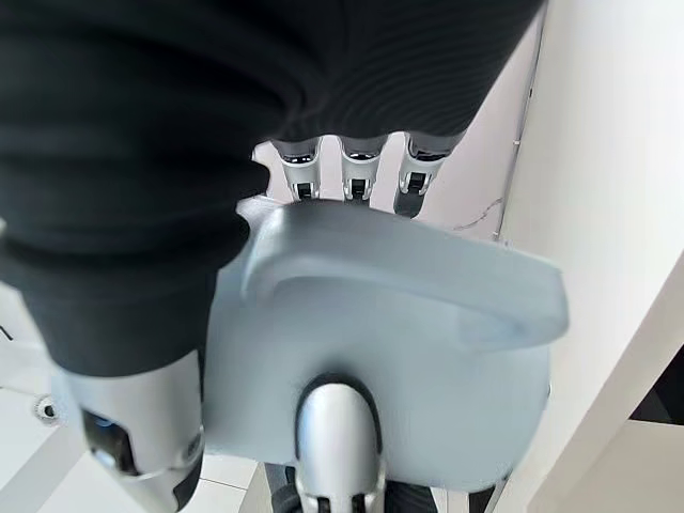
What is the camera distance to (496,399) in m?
0.12

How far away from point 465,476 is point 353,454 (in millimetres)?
48

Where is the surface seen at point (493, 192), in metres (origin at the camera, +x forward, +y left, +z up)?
(0.795, -0.393, 0.190)

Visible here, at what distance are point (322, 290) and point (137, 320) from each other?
54 millimetres

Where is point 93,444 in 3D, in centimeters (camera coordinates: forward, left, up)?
(7.3, 5.0, -3.7)

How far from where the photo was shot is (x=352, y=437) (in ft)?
0.35

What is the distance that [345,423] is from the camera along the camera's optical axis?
0.352 feet

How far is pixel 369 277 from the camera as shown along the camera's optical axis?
0.09m

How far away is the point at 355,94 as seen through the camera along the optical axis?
0.07 meters

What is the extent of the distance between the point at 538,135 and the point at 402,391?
671 millimetres

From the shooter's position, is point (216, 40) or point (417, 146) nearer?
point (216, 40)

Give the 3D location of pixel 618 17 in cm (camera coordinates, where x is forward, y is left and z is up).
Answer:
(35.5, -31.6, 27.8)

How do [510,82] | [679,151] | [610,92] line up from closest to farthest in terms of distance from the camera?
[679,151], [610,92], [510,82]

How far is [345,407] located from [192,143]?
0.09 meters

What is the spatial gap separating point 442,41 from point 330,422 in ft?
0.34

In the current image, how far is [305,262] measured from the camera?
8.6 cm

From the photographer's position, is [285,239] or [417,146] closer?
[285,239]

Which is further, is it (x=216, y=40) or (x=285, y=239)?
(x=285, y=239)

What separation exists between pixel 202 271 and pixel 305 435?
71 millimetres

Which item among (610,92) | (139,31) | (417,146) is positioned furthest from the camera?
(610,92)

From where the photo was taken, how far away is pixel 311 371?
0.11 metres

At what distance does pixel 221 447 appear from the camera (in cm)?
11.8

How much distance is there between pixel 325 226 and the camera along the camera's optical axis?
8.7cm
